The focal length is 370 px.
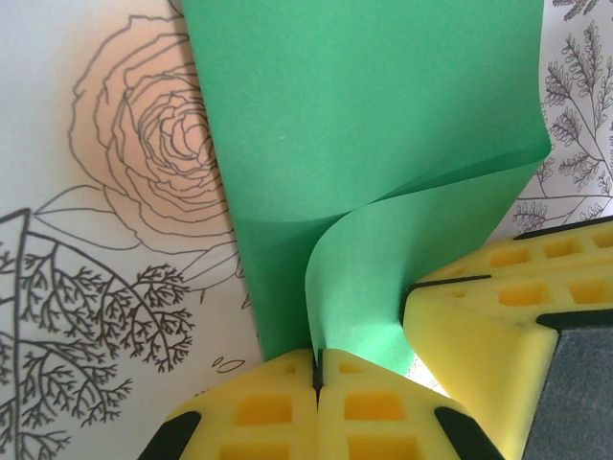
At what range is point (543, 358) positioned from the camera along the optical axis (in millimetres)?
68

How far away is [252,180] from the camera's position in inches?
2.85

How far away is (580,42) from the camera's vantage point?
0.365 feet

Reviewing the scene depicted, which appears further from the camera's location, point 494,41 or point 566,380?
point 494,41

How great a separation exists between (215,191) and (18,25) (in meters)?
0.036

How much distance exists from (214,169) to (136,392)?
0.155 feet

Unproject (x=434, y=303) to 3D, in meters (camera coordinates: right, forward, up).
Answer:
(0.030, 0.090, -0.018)

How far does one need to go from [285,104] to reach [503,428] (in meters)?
0.079

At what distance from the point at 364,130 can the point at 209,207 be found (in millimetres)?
37

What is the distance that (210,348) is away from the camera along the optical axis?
79 mm

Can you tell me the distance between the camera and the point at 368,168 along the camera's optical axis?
0.279ft

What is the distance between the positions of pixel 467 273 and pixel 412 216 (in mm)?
23

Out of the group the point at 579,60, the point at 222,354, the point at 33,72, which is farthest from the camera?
the point at 579,60

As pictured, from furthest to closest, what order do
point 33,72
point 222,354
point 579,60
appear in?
1. point 579,60
2. point 222,354
3. point 33,72

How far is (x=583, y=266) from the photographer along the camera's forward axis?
0.082m

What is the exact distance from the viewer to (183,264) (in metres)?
0.071

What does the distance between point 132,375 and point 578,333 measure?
0.083 metres

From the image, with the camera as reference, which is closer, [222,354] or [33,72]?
[33,72]

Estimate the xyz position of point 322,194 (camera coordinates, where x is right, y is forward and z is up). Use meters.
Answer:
(0.003, 0.081, 0.008)

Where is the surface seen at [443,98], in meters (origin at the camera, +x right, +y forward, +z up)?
(0.032, 0.090, 0.032)

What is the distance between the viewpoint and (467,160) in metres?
0.100

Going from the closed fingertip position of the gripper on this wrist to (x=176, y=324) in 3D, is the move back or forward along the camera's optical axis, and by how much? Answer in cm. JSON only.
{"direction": "back", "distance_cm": 1.9}

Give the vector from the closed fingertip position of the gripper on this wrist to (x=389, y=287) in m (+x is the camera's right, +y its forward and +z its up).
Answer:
(0.019, 0.005, 0.019)

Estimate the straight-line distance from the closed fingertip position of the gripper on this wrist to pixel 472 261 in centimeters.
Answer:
5.2

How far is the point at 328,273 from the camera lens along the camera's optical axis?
87mm

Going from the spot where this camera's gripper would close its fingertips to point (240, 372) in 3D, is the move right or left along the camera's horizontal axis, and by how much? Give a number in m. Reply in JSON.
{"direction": "left", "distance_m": 0.018}
